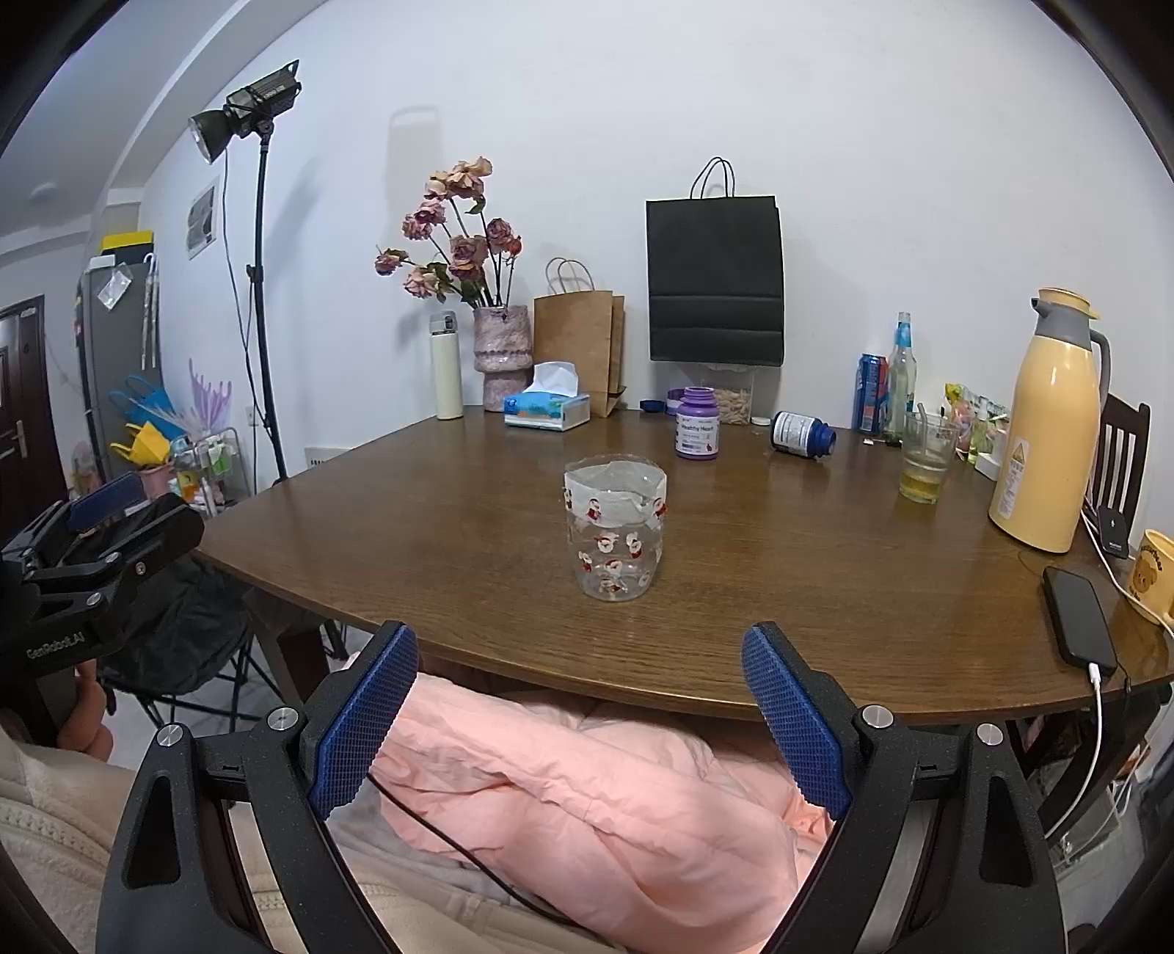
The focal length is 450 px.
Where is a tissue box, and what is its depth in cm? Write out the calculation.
Position in the image: (532, 409)
Opposite edges: (503, 408), (590, 412)
Span in pixels = √((590 − 503)² + (412 − 408)²) = 87 px
Physical span ≈ 16.4 cm
Depth = focal length × physical span ÷ span in pixels = 450 × 16.4 ÷ 87 = 84.8 cm
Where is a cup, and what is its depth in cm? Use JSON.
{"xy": [927, 442], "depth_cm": 45.0}
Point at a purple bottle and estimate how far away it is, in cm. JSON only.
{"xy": [698, 405], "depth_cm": 60.7}
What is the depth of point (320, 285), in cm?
114.9
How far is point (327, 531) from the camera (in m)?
0.44
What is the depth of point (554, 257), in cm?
91.6
